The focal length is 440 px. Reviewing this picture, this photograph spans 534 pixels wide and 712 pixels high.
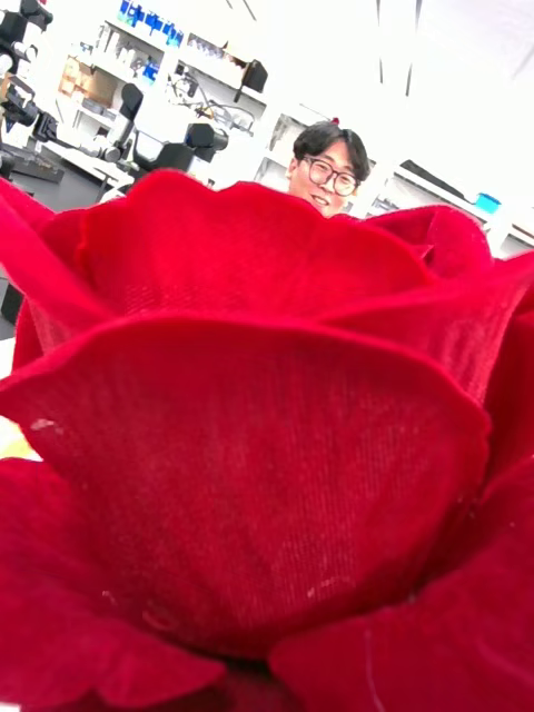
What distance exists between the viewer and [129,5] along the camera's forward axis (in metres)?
5.161

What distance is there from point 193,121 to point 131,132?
0.336 metres

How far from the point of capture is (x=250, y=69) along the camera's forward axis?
5170 mm

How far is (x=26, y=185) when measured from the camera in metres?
4.167

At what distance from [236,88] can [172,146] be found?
408.3 cm

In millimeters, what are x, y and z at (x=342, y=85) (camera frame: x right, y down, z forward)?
(907, -3177, 5058)

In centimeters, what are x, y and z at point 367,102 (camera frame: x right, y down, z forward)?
(120.1, -295.7, 504.0)

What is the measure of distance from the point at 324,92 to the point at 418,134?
1.216m

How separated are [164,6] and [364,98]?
2.623 metres

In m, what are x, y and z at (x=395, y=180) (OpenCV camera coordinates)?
(1.527, -2.051, 5.066)

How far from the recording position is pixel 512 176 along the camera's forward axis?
4.713m

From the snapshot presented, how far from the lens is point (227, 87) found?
5.290 metres

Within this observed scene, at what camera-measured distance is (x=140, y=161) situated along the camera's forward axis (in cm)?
198.3

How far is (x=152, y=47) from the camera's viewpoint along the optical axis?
5.405 meters

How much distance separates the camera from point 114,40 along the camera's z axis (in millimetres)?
5434

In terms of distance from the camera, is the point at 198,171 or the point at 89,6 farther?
the point at 89,6

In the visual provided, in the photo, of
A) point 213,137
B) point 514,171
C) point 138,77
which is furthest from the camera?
point 138,77

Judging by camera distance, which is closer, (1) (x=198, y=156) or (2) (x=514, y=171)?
(1) (x=198, y=156)

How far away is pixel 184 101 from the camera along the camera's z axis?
6.328ft

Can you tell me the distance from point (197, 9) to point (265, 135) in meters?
1.607

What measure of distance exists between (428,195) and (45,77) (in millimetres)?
4848

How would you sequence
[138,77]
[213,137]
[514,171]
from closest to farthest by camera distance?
[213,137]
[514,171]
[138,77]
